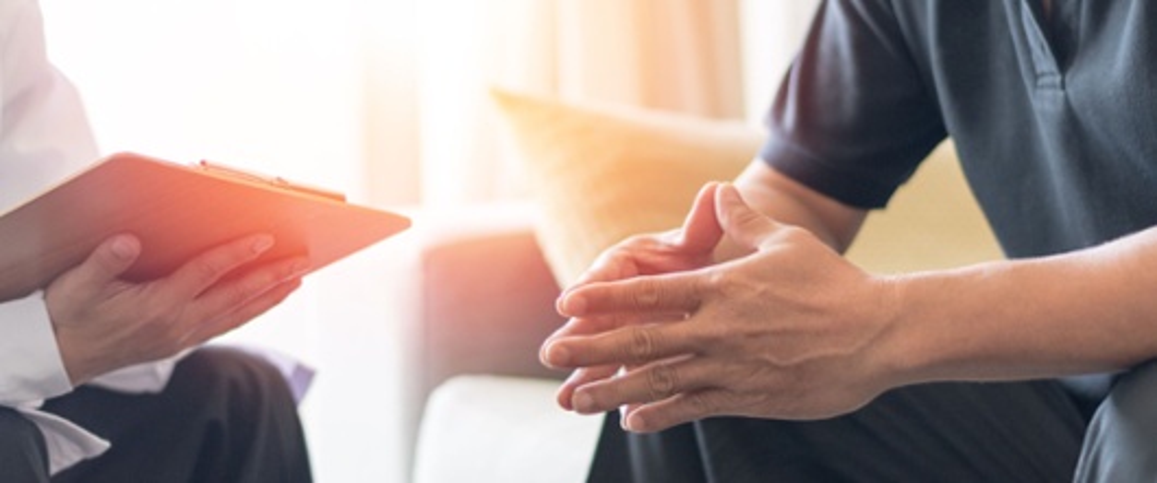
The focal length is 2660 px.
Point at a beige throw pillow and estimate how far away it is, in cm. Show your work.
Pixel: (677, 160)
Edges: (516, 156), (987, 230)
Apparent size = √((987 - 516)² + (230 - 156)²) = 477 px
True size ≈ 42.8 cm
Distance = focal length · true size / apparent size = 2660 · 42.8 / 477 = 238.7 cm
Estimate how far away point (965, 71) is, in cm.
196.3
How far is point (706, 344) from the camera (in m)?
1.641
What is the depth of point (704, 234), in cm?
182.7
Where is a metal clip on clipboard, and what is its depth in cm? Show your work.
Pixel: (269, 180)
Edges: (197, 165), (343, 197)
Apparent size = √((343 - 197)² + (197 - 165)²) = 149 px
True size ≈ 9.6 cm
Distance = focal length · true size / apparent size = 2660 · 9.6 / 149 = 171.4 cm
